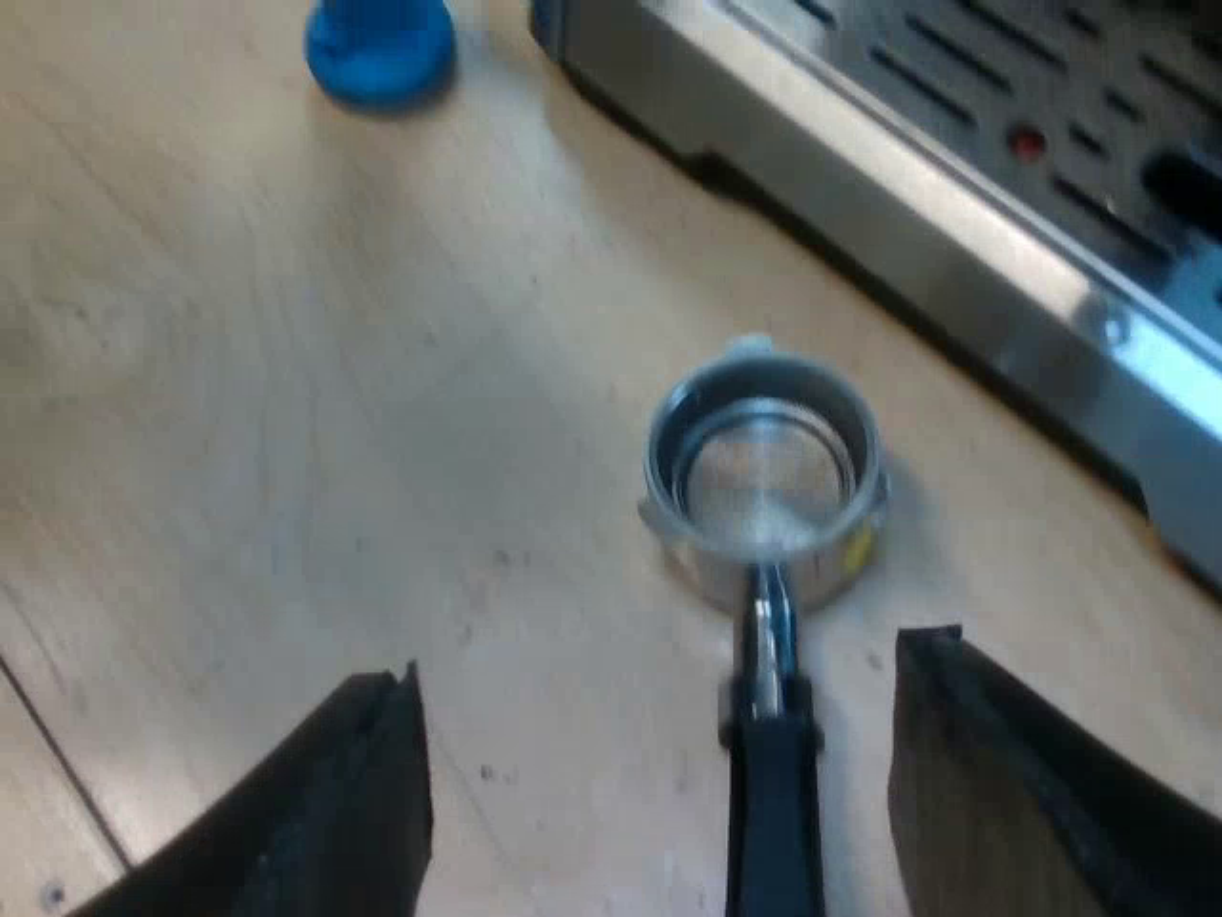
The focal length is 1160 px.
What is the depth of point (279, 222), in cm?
38.2
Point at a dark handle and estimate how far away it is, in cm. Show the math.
Location: (774, 782)
Endpoints: (730, 815), (818, 815)
Span in pixels = 818 - 730 = 88 px
Actual span ≈ 2.0 cm
Depth = focal length · actual span / span in pixels = 1160 · 2.0 / 88 = 26.4 cm
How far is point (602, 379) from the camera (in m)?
0.352
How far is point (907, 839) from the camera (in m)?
0.122
